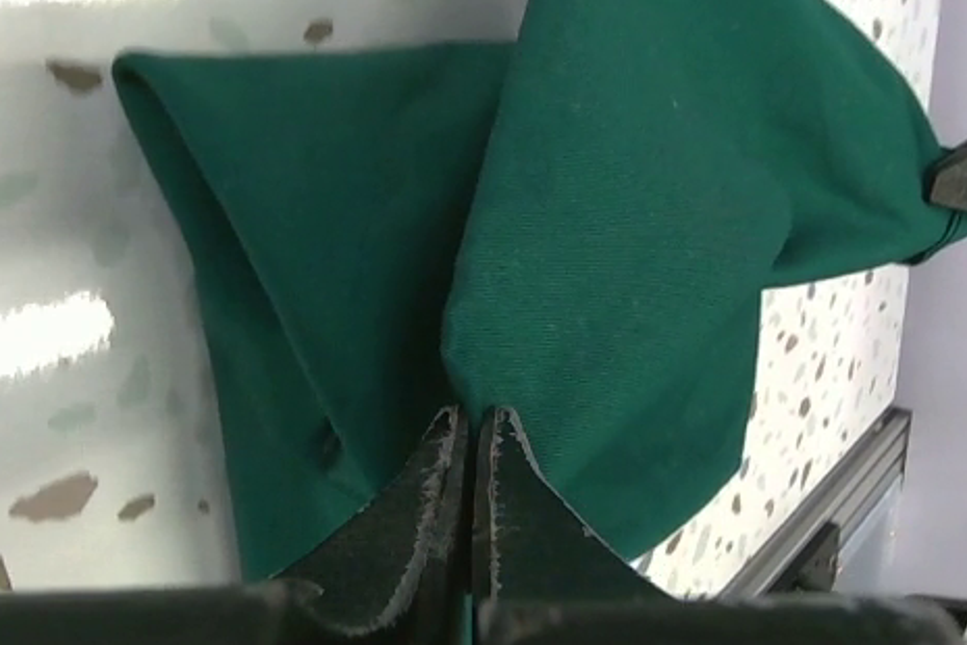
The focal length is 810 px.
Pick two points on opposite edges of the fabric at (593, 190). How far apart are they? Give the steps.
Real size ≈ 24.4 cm
Endpoints: (219, 393), (870, 41)
Size in pixels = sqrt((870 - 219)^2 + (393 - 41)^2) = 740 px
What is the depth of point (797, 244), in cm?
29.0
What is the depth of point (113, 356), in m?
0.216
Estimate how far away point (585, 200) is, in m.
0.184
